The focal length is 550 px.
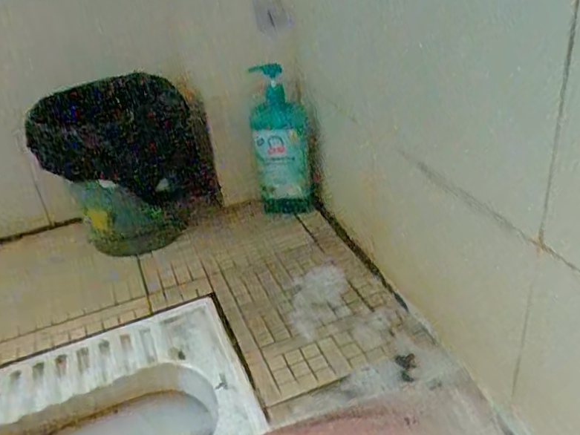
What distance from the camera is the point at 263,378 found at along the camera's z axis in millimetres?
720

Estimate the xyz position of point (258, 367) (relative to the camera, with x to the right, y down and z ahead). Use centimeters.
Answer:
(-4.3, 20.2, 73.9)

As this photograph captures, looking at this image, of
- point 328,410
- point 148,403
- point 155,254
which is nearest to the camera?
point 328,410

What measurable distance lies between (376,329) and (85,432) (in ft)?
1.405

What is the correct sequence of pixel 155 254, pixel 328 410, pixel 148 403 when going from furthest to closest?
pixel 155 254 → pixel 148 403 → pixel 328 410

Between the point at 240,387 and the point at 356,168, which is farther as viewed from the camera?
the point at 356,168

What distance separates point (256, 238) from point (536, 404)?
22.19 inches

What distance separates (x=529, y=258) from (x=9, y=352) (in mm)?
748

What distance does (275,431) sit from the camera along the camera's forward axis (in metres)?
0.645

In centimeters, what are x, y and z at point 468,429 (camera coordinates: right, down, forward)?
(20.0, 23.8, 61.7)

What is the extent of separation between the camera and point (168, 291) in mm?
919

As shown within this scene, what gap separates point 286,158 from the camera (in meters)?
1.009

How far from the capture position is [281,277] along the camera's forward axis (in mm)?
915

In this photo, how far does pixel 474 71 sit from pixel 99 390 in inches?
30.60

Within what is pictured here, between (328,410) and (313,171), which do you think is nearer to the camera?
(328,410)

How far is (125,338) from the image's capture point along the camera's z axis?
82.3 cm

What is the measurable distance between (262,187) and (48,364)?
0.472 meters

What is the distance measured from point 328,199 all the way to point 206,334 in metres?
0.374

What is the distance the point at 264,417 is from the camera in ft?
2.200

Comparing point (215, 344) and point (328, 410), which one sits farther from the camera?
point (215, 344)

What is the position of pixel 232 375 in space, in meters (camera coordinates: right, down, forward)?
(-0.076, 0.210, 0.731)

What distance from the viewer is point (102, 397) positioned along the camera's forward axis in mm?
755

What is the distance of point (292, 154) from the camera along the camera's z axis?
1005mm
